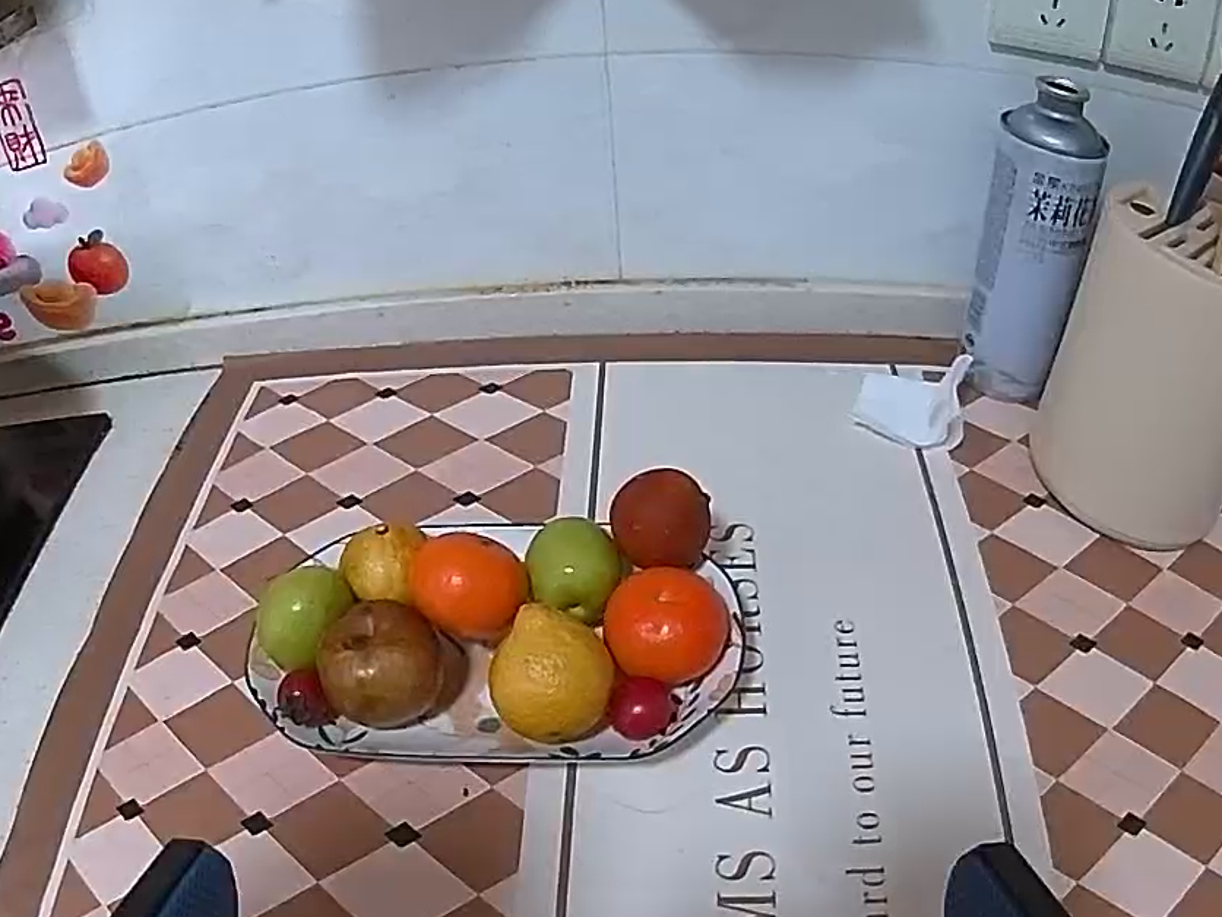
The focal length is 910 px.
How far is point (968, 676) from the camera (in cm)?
48.3
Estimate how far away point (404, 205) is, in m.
0.63
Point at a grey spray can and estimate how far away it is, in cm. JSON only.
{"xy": [1051, 152], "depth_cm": 48.0}
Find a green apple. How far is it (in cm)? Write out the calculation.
Pixel: (573, 562)
Edges: (530, 544), (614, 586)
Size in the image = √((614 - 530)² + (586 - 544)²) = 94 px
True size ≈ 5.1 cm
Distance from the camera = focal length · true size / size in the image = 910 · 5.1 / 94 = 49.4 cm
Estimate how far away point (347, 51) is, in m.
0.53
